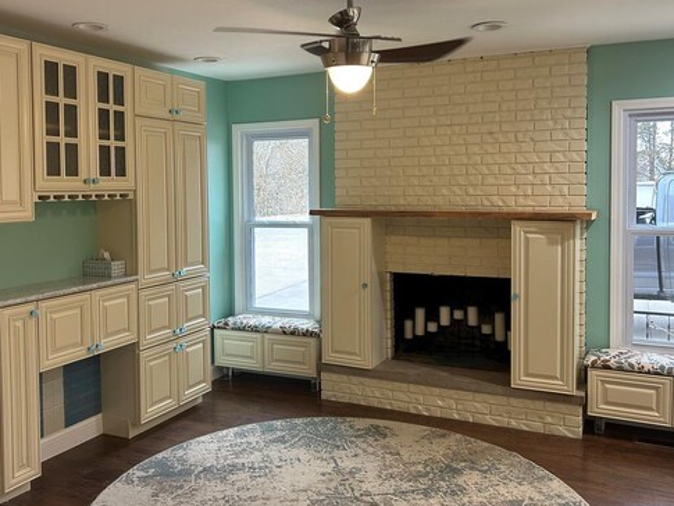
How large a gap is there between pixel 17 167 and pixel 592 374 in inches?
145

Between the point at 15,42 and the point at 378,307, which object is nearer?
the point at 15,42

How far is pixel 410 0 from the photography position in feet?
10.9

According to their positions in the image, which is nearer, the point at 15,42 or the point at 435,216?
the point at 15,42

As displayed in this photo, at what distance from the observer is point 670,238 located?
4.63 meters

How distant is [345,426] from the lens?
117 inches

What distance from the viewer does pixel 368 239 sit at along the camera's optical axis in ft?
16.3

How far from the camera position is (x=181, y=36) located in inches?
158

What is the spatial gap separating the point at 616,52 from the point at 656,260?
142 centimetres

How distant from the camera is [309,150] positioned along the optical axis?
18.2 ft

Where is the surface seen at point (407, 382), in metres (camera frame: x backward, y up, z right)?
(-4.93, -0.93, 0.51)

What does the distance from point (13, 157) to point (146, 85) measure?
3.81ft

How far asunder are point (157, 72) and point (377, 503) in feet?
10.6

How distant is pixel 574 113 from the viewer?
4.60 m

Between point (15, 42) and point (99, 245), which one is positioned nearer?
point (15, 42)

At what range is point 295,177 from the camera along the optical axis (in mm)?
5681

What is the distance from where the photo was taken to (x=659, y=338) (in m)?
4.70

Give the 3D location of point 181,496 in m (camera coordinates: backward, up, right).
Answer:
(-2.25, -0.81, -0.52)

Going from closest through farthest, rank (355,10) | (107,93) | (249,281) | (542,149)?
1. (355,10)
2. (107,93)
3. (542,149)
4. (249,281)

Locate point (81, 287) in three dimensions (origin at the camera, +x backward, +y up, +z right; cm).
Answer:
(-385, -20, -148)

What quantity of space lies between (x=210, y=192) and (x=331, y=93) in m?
1.29

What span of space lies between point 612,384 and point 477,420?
3.00ft

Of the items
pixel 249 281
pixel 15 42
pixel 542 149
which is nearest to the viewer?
pixel 15 42
